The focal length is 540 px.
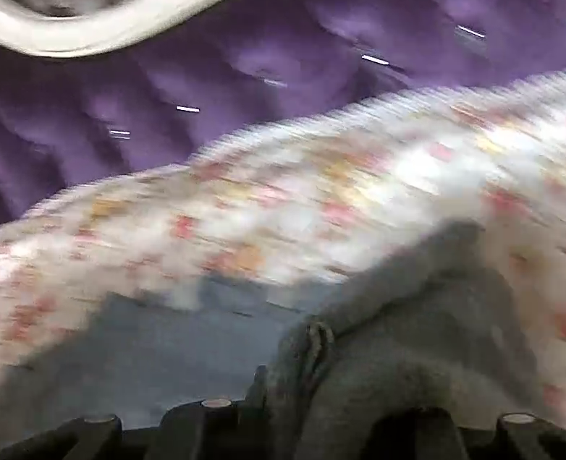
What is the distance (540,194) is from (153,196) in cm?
31.5

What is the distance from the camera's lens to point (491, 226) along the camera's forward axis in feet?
0.968

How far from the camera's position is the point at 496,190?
315 mm

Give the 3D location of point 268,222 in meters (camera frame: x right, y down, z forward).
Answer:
(-0.010, -0.005, 0.379)

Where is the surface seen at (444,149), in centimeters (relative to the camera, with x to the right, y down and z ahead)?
(10.7, -5.5, 34.8)

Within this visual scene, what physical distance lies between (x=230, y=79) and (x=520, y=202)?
0.932 ft

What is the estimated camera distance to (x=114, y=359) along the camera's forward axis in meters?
0.327

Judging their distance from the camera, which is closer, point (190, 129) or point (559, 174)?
point (559, 174)

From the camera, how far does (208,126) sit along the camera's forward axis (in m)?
0.512

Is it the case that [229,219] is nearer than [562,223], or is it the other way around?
[562,223]

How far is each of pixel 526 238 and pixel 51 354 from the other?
324mm

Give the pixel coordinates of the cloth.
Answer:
(373,332)

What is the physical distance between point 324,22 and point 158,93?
0.609 ft

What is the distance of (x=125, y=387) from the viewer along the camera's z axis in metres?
0.305

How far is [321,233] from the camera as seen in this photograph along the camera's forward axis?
0.348 m

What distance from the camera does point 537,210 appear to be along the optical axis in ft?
0.949

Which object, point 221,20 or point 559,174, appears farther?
point 221,20

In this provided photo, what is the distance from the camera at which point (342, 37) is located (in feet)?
1.373
